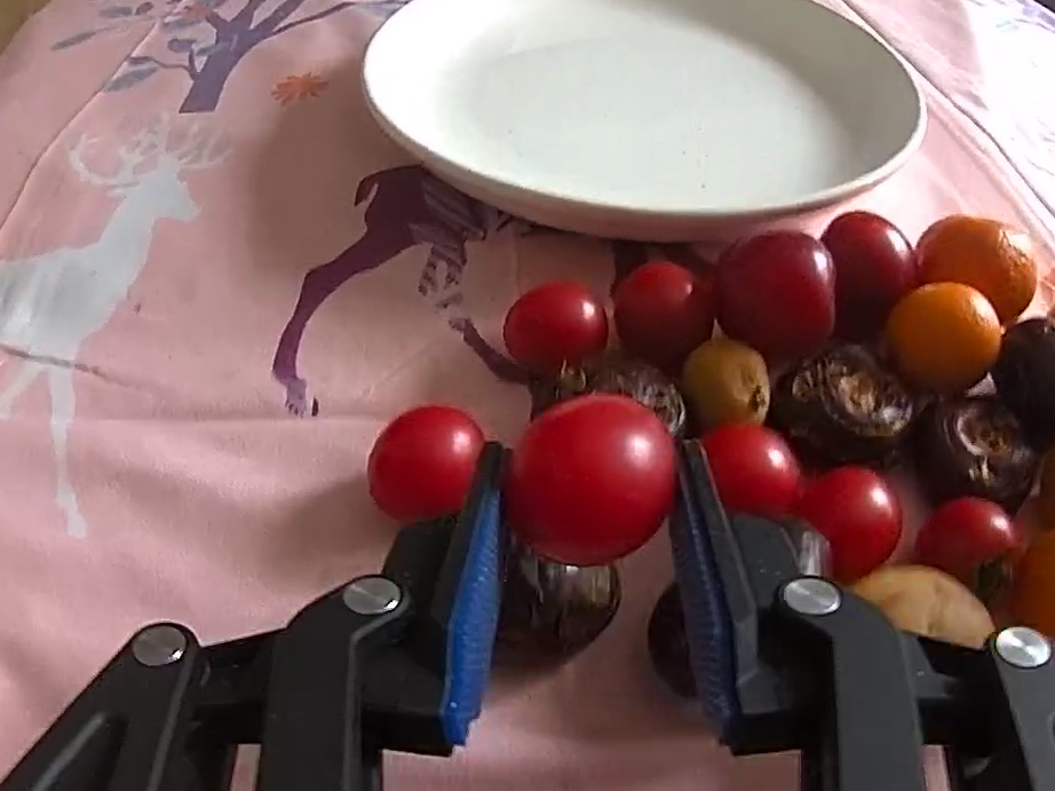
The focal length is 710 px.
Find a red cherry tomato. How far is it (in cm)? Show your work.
Location: (588, 490)
Endpoints: (506, 480), (674, 480)
Span in pixels = 674 - 506 = 168 px
Actual span: about 2.7 cm
Distance = focal length * actual span / span in pixels = 710 * 2.7 / 168 = 11.4 cm
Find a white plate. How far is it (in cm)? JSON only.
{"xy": [582, 93], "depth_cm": 33.1}
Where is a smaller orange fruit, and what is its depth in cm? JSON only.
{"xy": [944, 330], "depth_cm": 18.8}
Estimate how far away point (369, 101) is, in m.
0.26
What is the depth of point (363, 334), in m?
0.23
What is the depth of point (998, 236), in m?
0.21
